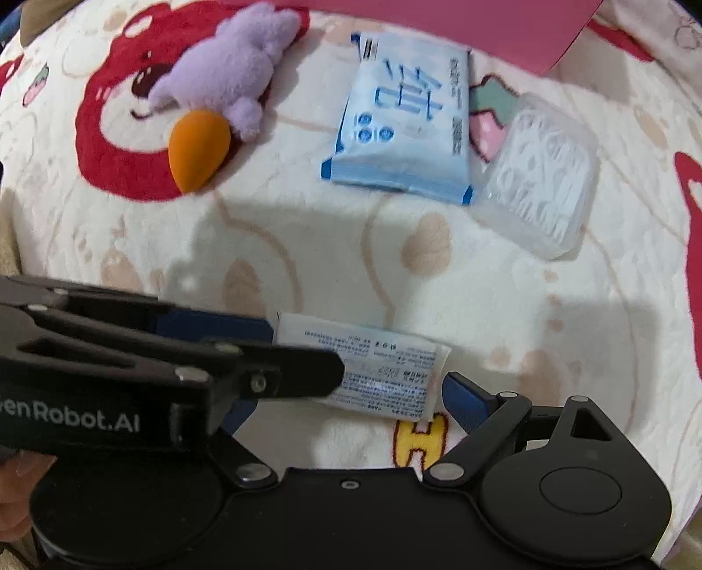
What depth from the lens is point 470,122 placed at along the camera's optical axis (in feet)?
0.56

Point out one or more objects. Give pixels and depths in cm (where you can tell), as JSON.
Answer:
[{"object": "pink box", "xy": [482, 22]}, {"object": "blue-and-white tissue pack", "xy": [407, 127], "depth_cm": 15.7}, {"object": "purple plush toy", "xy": [232, 70], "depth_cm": 14.8}, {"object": "orange sponge egg", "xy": [197, 148], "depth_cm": 15.3}, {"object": "small white tissue packet", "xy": [373, 373]}, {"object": "clear plastic case", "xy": [544, 179]}]

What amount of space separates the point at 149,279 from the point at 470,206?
0.20 m

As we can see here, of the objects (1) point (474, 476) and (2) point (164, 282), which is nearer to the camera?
(1) point (474, 476)

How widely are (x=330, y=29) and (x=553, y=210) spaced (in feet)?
0.62

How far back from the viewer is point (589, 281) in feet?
0.54

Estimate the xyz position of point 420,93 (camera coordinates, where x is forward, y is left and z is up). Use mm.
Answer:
(157, -39, 121)

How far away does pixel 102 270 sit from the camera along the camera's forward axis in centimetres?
18.2

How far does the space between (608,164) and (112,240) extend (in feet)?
1.17

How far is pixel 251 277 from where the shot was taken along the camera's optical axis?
181 millimetres

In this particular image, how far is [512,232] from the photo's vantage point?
167 millimetres

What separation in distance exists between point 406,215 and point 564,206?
94 millimetres

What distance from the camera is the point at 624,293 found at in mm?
164

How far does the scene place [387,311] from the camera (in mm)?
174

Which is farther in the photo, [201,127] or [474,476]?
[201,127]

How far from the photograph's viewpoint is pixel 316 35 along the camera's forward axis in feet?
0.56

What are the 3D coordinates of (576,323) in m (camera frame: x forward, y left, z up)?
(0.165, -0.135, -0.011)

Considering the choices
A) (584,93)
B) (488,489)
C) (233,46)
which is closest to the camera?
(488,489)
